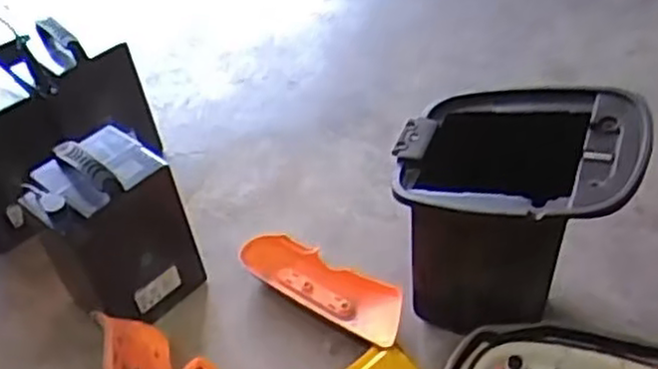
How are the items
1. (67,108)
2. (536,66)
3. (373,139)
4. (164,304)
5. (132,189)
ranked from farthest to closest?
(536,66) > (373,139) > (67,108) > (164,304) > (132,189)

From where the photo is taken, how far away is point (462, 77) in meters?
1.69

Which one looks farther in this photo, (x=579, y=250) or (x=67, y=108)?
(x=67, y=108)

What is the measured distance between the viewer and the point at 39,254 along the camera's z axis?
50.73 inches

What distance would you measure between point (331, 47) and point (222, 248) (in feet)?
2.09

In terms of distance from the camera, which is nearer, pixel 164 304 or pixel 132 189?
pixel 132 189

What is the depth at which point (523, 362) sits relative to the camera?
97.4cm

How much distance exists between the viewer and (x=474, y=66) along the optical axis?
1704 millimetres

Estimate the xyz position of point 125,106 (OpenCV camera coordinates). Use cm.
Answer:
(-39.2, -15.0, 141.4)

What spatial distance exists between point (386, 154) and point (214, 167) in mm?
353

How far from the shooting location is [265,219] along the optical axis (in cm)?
134.0

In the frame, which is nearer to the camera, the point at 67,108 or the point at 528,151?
the point at 528,151

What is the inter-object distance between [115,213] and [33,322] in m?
0.38

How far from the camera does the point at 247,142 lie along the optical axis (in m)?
1.55

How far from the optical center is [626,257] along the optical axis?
3.785 ft

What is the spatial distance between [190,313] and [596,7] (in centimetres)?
117.9

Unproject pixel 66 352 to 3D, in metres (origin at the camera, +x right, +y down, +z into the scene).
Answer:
(-0.430, 0.275, 1.206)

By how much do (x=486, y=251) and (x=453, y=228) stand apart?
0.161 feet

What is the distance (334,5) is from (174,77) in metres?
0.51

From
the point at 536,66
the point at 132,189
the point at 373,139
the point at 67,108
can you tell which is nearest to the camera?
the point at 132,189

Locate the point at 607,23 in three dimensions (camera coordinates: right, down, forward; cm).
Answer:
(63.9, -36.9, 167.4)

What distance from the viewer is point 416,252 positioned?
99.4cm

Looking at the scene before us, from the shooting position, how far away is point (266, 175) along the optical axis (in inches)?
57.88
